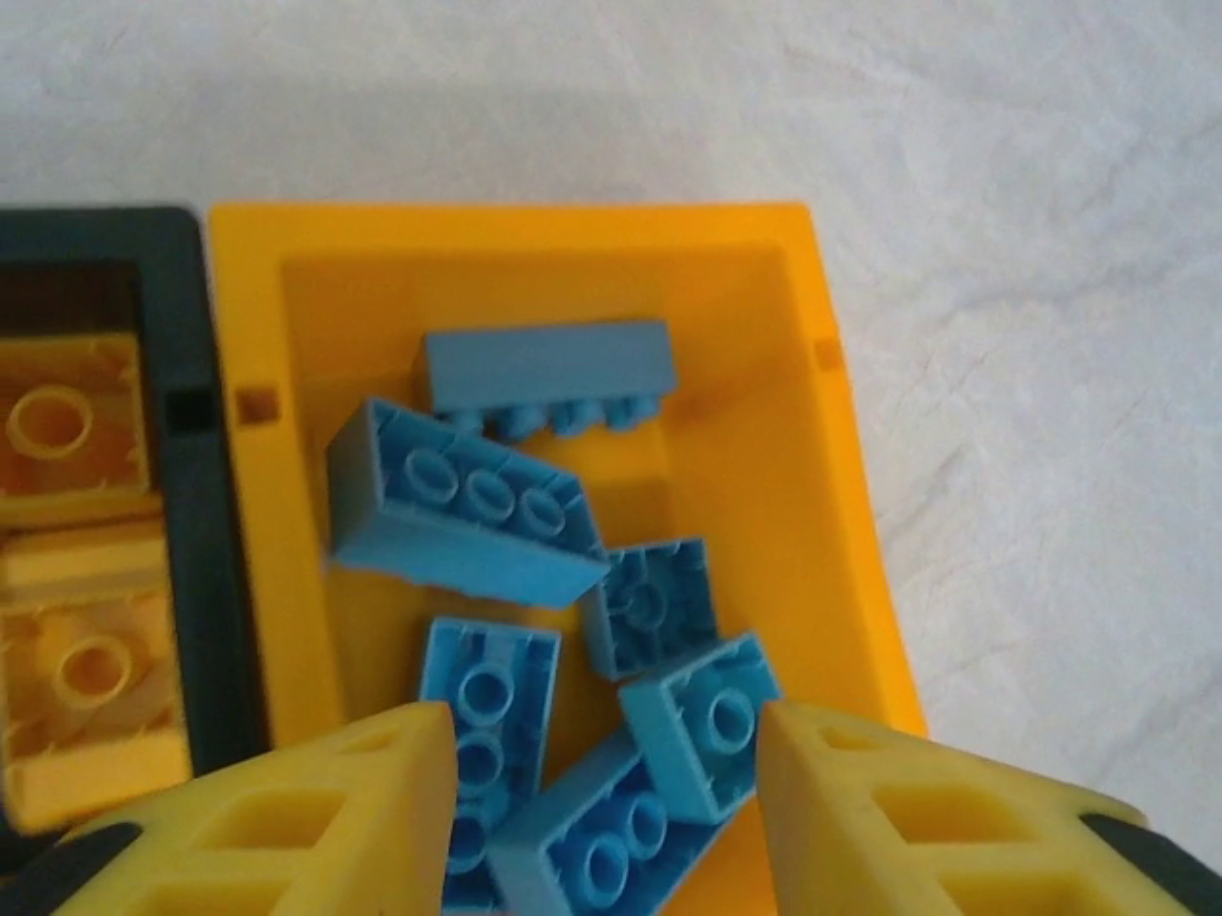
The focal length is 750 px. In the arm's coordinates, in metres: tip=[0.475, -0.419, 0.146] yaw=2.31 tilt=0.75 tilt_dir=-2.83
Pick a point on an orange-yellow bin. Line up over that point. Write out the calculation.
Orange-yellow bin: at (518, 228)
Spot straight below the gripper: (466, 688)
Offset right in the picture ≈ -0.003 m
Offset up in the picture ≈ 0.088 m
Picture right, in the arm's axes = (cos(yaw), sin(yaw)) = (cos(2.31), sin(2.31)) = (-0.674, 0.739)
Picture up, in the arm's axes = (-sin(yaw), cos(yaw)) = (-0.739, -0.674)
Move = offset right · picture right + offset up · picture up = -0.003 · (-0.674, 0.739) + 0.088 · (-0.739, -0.674) = (-0.063, -0.062) m
Target = tip + move = (0.475, -0.419) + (-0.063, -0.062) = (0.412, -0.481) m
Length of the move = √((-0.063)² + (-0.062)²) = 0.088 m
Lined up already (within 0.02 m)? 0.088 ≥ 0.02, so no
